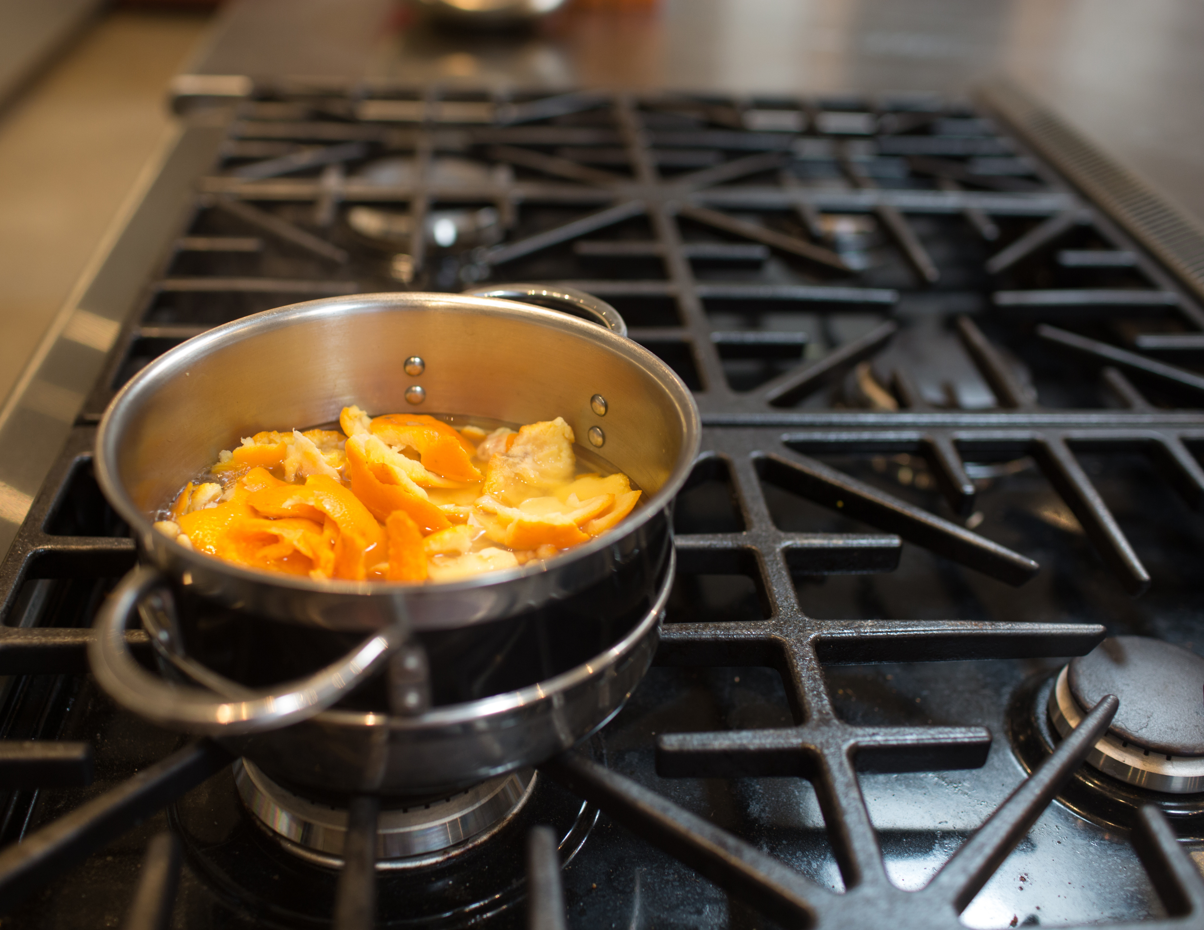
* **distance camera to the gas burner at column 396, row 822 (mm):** 460
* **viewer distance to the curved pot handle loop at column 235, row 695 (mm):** 397
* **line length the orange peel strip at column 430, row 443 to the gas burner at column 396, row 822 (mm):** 152
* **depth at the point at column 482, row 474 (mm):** 545
